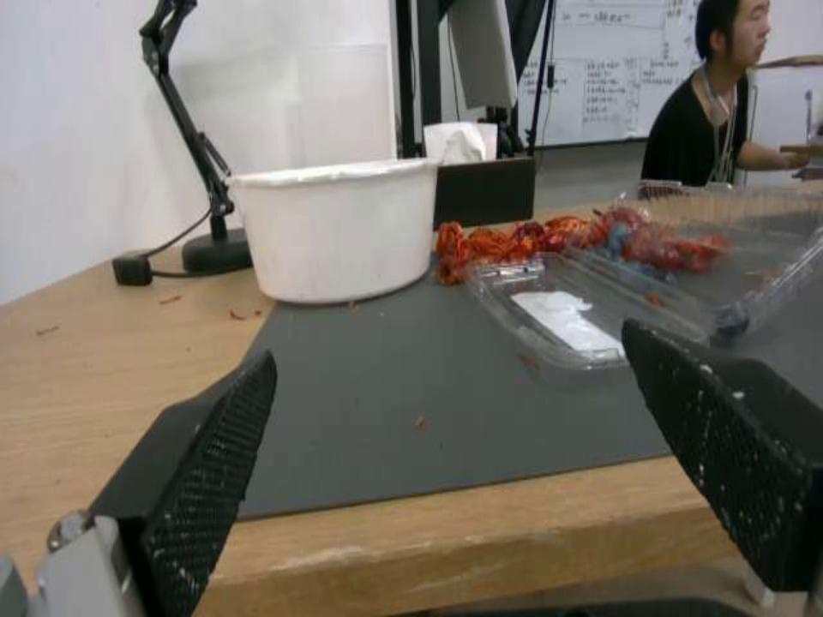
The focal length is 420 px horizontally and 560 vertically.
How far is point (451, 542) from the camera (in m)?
0.16
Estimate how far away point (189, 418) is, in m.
0.09
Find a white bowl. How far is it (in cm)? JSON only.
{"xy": [339, 232], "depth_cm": 37.2}
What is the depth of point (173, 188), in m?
0.73
